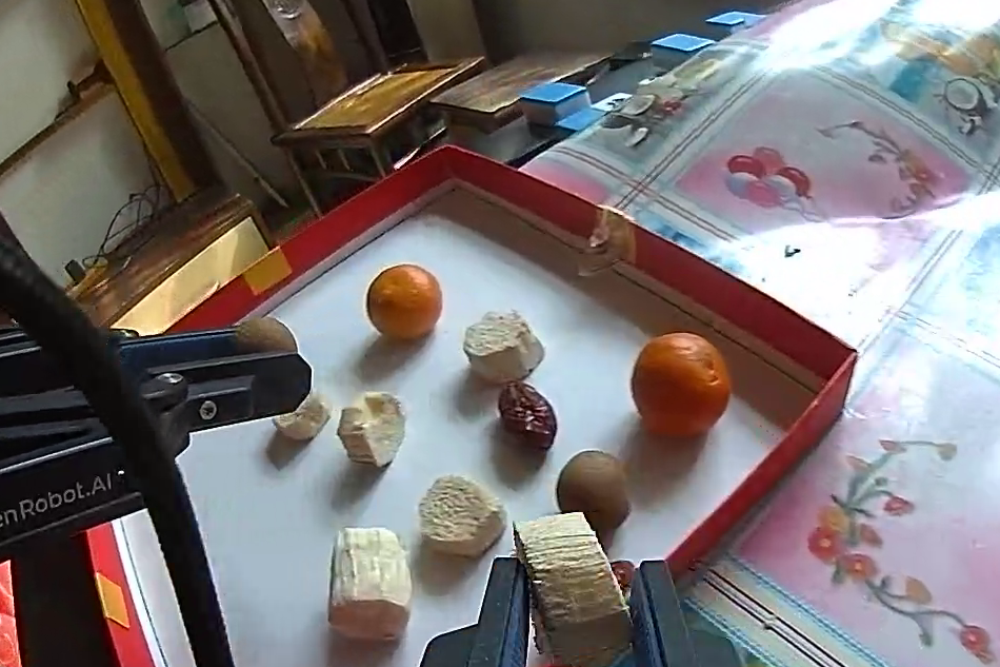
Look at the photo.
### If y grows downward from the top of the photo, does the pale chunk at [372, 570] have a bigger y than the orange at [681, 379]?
yes

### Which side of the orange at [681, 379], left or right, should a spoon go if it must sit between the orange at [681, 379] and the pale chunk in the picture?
left

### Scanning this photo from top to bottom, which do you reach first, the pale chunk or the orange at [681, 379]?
the orange

